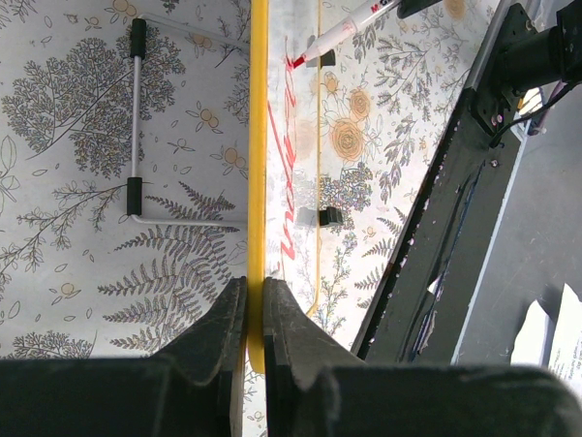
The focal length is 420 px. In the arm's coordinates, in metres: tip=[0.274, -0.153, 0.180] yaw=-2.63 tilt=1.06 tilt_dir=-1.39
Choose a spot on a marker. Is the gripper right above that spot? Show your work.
Marker: pixel (331, 39)
Spot straight below the gripper: (142, 282)
Offset right in the picture ≈ 0.053 m
Offset up in the picture ≈ 0.124 m
Picture right, in the arm's axes = (cos(yaw), sin(yaw)) = (cos(-2.63), sin(-2.63)) = (-0.872, -0.490)
Picture up, in the arm's axes = (-sin(yaw), cos(yaw)) = (0.490, -0.872)
Move = offset right · picture right + offset up · picture up = 0.053 · (-0.872, -0.490) + 0.124 · (0.490, -0.872) = (0.015, -0.134) m
New position = tip + move = (0.274, -0.153) + (0.015, -0.134) = (0.289, -0.287) m
Distance to move = √(0.015² + (-0.134)²) = 0.135 m
Lined up (within 0.02 m)? 0.135 ≥ 0.02, so no
